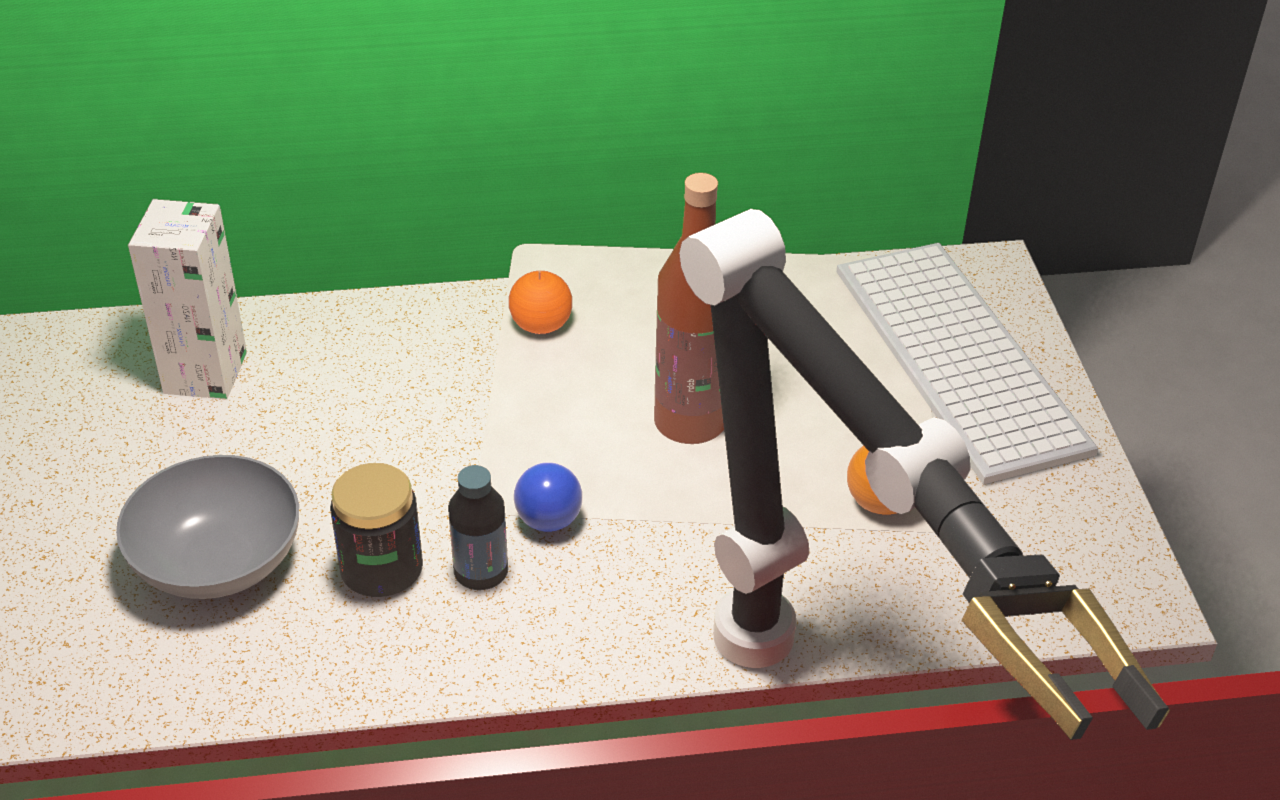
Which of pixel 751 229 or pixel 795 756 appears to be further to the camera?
pixel 751 229

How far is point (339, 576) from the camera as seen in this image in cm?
163.5

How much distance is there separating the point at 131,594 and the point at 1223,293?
2.11 m

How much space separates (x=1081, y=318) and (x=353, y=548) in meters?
1.78

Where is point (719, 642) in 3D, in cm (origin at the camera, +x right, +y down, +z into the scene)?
(7.2, 21.9, 156.3)

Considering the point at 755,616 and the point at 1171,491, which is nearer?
the point at 755,616

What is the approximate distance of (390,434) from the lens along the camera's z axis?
5.828 feet

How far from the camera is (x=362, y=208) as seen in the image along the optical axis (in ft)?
7.01

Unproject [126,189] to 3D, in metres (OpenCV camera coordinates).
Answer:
(-0.616, -0.253, 2.073)

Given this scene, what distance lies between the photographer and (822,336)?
52.77 inches

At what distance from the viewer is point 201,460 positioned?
5.476 feet

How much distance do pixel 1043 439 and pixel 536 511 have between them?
0.53 m

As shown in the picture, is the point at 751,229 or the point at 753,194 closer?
the point at 751,229

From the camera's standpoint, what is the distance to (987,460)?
68.36 inches

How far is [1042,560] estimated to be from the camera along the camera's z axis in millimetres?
1280

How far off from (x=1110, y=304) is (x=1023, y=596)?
188.0 centimetres

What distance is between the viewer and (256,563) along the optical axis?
1639 mm
